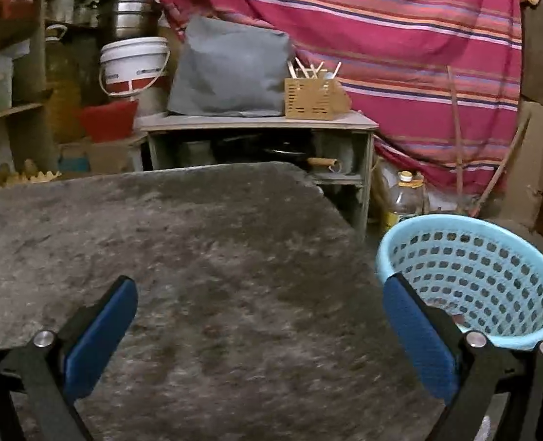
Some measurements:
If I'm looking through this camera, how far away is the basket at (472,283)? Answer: The depth is 39 cm.
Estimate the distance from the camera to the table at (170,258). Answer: 33 cm from the camera.
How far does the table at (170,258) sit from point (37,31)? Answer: About 99 cm.
